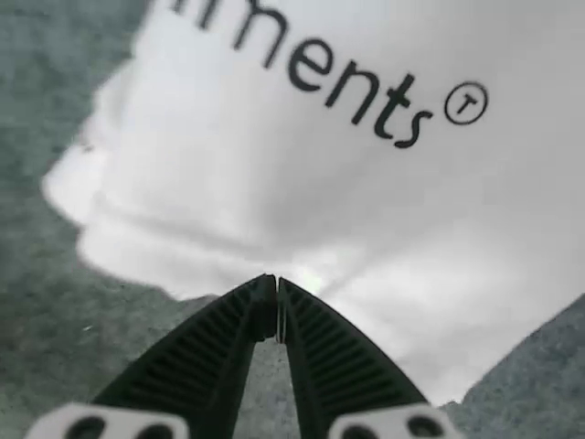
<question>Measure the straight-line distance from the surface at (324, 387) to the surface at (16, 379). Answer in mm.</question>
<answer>166 millimeters.</answer>
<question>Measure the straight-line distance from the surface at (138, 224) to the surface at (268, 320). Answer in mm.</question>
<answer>61 millimeters.</answer>
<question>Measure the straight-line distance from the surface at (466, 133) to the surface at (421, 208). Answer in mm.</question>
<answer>28 millimeters.</answer>
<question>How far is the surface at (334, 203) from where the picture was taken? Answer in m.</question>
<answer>0.141 meters.</answer>
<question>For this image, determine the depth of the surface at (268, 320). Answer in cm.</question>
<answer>12.1 centimeters.</answer>
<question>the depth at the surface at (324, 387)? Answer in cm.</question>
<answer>8.7 centimeters.</answer>
